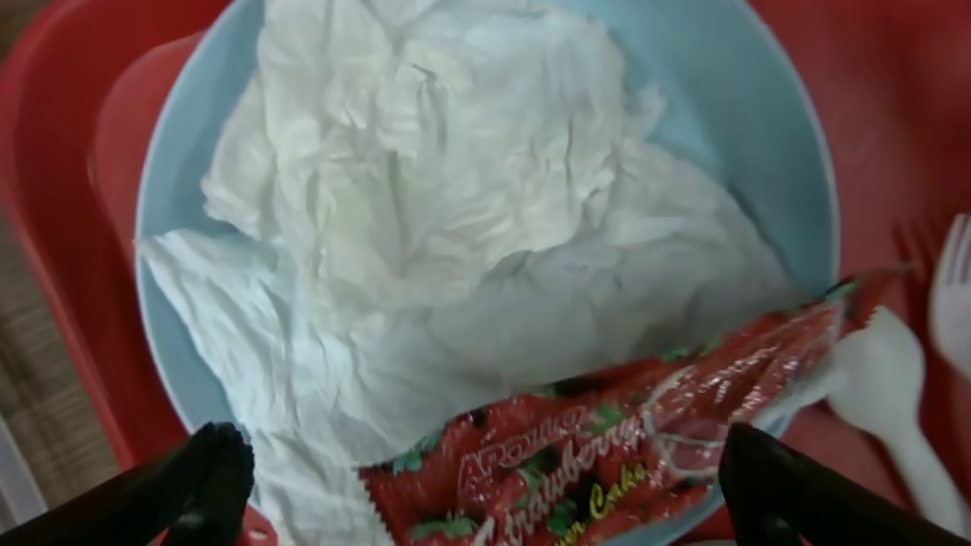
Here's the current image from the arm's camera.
> The red tray seen at 882,59: nearer than 0.07 meters to the end effector's fingertips?
[A] No
[B] Yes
A
> Compute the distance between the fingertips and the white spoon seen at 877,355.
[A] 0.092 meters
[B] 0.061 meters
[C] 0.205 meters
[D] 0.137 meters
D
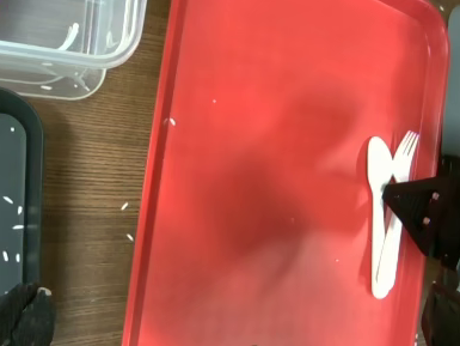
> The white fork seen at 406,151: nearer than 0.6 meters to the end effector's fingertips?
[A] No
[B] Yes
B
> Compute the distance between the fingertips and the red tray seen at 305,70.
[A] 0.457 meters
[B] 0.101 meters
[C] 0.276 meters
[D] 0.167 meters
C
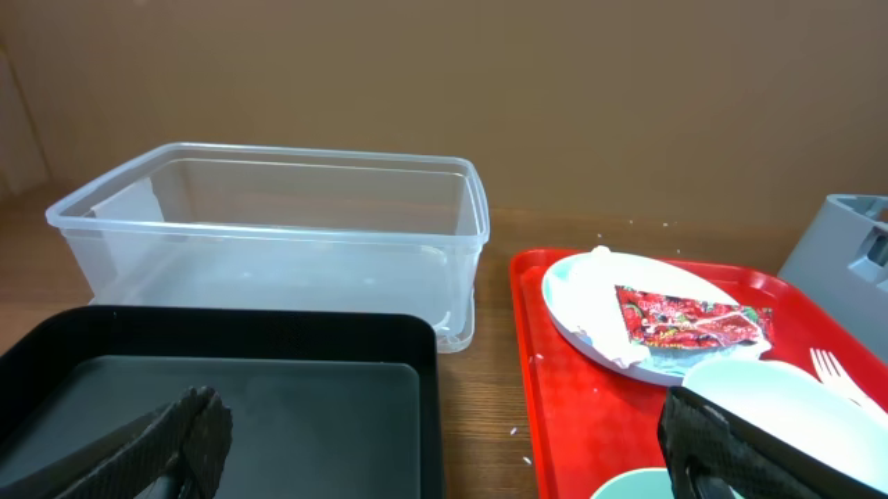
> The red tray seen at 593,408: nearer than 0.2 meters to the end effector's fingertips?
[A] No
[B] Yes
A
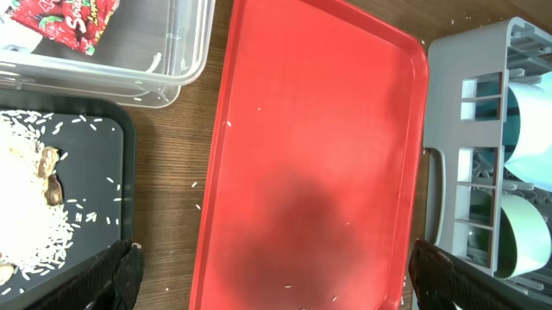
> The red tray seen at 316,138: nearer than 0.1 meters to the end effector's fingertips?
[A] No
[B] Yes
A
